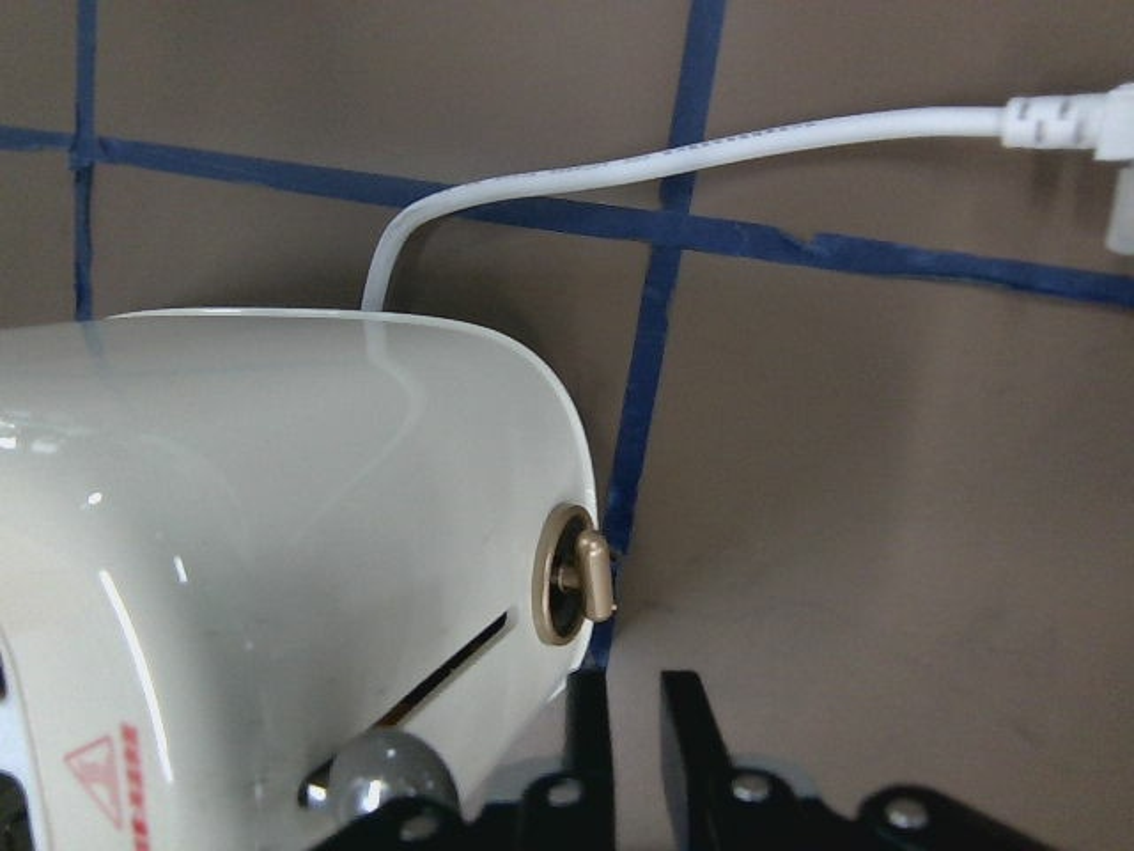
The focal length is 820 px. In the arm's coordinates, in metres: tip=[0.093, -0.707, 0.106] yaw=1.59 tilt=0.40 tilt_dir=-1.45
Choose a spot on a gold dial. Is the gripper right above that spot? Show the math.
Gold dial: pixel (578, 596)
Where the gripper would land: (742, 569)
Gap right in the image: about -0.036 m
Gap up in the image: about 0.003 m
Image right, in the arm's axes = (cos(yaw), sin(yaw)) = (cos(1.59), sin(1.59)) = (-0.019, 1.000)
Image up, in the arm's axes = (-sin(yaw), cos(yaw)) = (-1.000, -0.019)
Move = gap right * image right + gap up * image up = -0.036 * (-0.019, 1.000) + 0.003 * (-1.000, -0.019) = (-0.002, -0.036) m
New position = tip + move = (0.093, -0.707) + (-0.002, -0.036) = (0.091, -0.743) m
Distance to move = sqrt((-0.002)^2 + (-0.036)^2) = 0.036 m
Lined up (within 0.02 m)? 0.036 >= 0.02, so no
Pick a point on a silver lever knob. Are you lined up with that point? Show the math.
Silver lever knob: pixel (383, 765)
Where the gripper would land: (742, 569)
Gap right in the image: about -0.028 m
Gap up in the image: about 0.010 m (as if seen from straight overhead; perspective puts the point's pixel below the landing spot)
Image right, in the arm's axes = (cos(yaw), sin(yaw)) = (cos(1.59), sin(1.59)) = (-0.019, 1.000)
Image up, in the arm's axes = (-sin(yaw), cos(yaw)) = (-1.000, -0.019)
Move = gap right * image right + gap up * image up = -0.028 * (-0.019, 1.000) + 0.010 * (-1.000, -0.019) = (-0.009, -0.028) m
New position = tip + move = (0.093, -0.707) + (-0.009, -0.028) = (0.084, -0.735) m
Distance to move = sqrt((-0.009)^2 + (-0.028)^2) = 0.029 m
Lined up (within 0.02 m)? 0.029 >= 0.02, so no
